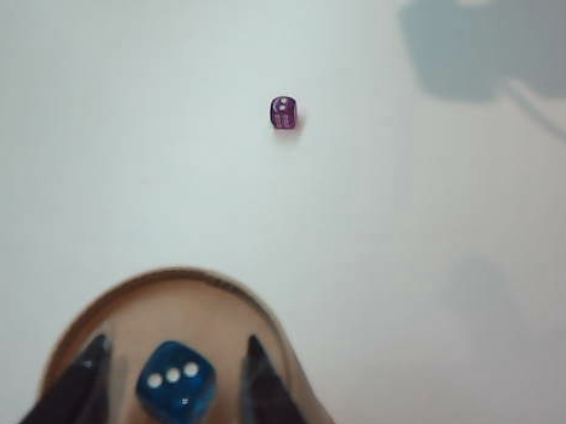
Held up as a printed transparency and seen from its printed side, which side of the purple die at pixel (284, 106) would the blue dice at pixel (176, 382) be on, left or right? Left.
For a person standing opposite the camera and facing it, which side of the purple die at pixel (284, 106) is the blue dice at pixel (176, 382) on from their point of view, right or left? Right.
